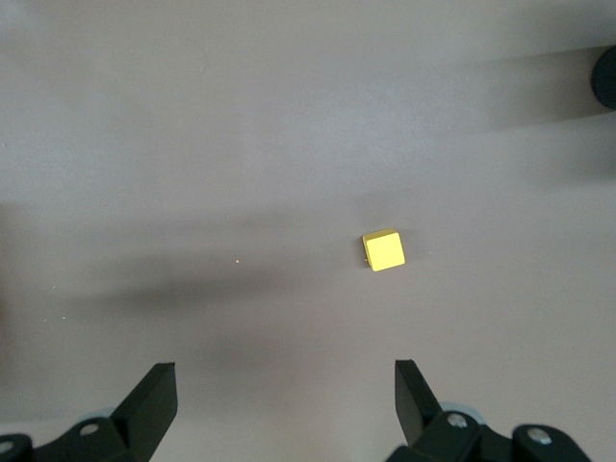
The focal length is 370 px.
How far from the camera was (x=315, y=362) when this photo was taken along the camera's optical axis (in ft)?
2.071

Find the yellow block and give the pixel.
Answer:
[384,251]

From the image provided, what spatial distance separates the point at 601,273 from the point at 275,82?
23.70 inches

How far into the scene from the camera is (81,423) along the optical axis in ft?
0.340

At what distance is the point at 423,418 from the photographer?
0.375 ft

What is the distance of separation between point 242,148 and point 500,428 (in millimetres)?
649

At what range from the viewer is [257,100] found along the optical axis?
565mm

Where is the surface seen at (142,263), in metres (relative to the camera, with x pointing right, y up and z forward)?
(-0.275, -0.050, 0.609)

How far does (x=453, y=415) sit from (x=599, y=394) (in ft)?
2.397

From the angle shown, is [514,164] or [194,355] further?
[194,355]

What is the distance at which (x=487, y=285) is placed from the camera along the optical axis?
0.605 metres

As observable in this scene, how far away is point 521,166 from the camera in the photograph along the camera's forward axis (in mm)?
573

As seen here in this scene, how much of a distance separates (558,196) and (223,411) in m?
0.660

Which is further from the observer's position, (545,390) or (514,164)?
(545,390)

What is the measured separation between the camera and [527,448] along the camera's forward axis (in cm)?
9.2

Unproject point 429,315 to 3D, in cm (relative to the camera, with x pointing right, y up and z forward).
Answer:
(19.7, -13.7, 61.5)

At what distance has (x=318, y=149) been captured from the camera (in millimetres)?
575

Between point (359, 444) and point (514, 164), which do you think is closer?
point (514, 164)
